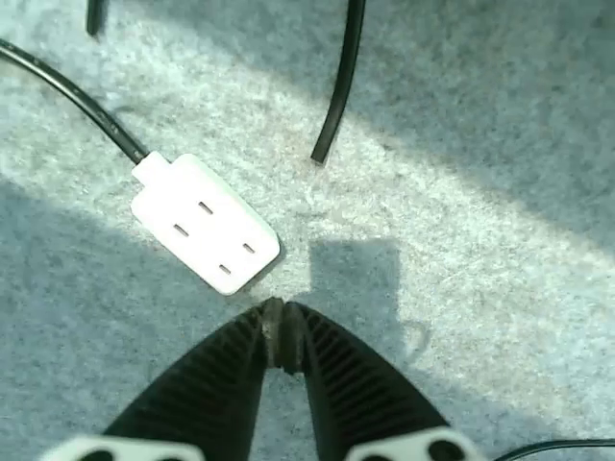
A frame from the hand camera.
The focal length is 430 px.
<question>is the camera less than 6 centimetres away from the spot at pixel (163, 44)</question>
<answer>No</answer>
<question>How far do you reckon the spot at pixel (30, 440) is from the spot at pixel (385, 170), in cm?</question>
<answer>23.8</answer>
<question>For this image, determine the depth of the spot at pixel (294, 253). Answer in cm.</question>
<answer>18.2</answer>
